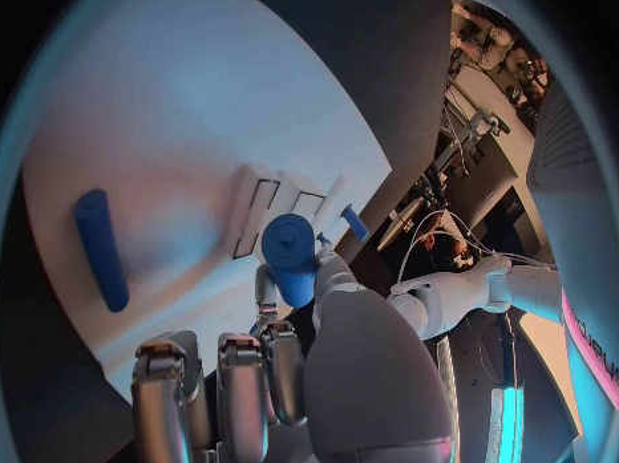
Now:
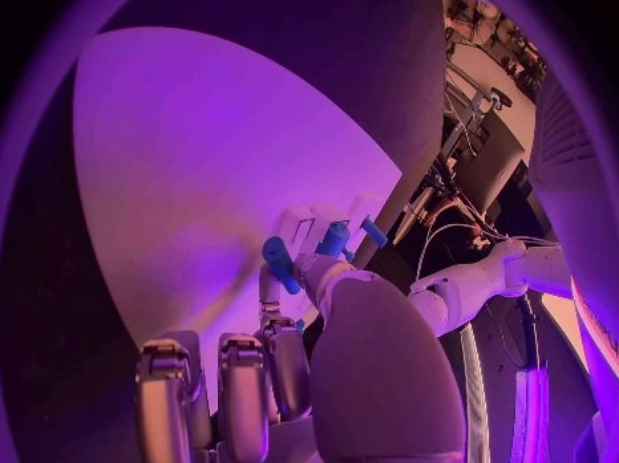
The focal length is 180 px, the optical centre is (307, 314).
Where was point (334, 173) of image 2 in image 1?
[310, 137]
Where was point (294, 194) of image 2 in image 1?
[256, 148]
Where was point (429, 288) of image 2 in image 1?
[410, 292]
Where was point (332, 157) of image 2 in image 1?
[309, 116]
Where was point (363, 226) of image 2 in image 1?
[344, 214]
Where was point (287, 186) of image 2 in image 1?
[247, 136]
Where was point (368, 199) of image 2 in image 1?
[351, 183]
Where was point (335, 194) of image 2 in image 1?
[311, 165]
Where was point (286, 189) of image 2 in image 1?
[246, 139]
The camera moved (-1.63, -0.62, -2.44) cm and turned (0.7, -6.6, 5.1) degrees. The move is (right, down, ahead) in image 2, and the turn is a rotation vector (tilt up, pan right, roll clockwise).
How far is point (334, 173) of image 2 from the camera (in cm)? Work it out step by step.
Same point in image 1: (310, 137)
Lens distortion: too large to triangulate
Depth ≈ 12.7 cm
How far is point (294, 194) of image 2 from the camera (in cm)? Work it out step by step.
Same point in image 1: (256, 148)
Lens distortion: too large to triangulate
Depth ≈ 11.1 cm
